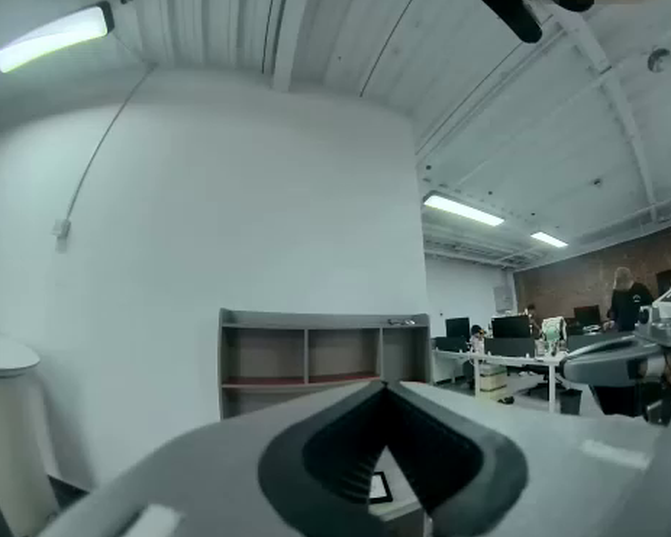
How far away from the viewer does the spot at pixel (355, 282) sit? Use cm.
102.8 cm
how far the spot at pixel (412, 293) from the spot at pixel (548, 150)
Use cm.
218.1 cm
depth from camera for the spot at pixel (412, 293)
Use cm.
108.4 cm
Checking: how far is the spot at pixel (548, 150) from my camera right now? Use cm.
138.2 cm
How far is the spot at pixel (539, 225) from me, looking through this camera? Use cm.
273.2 cm
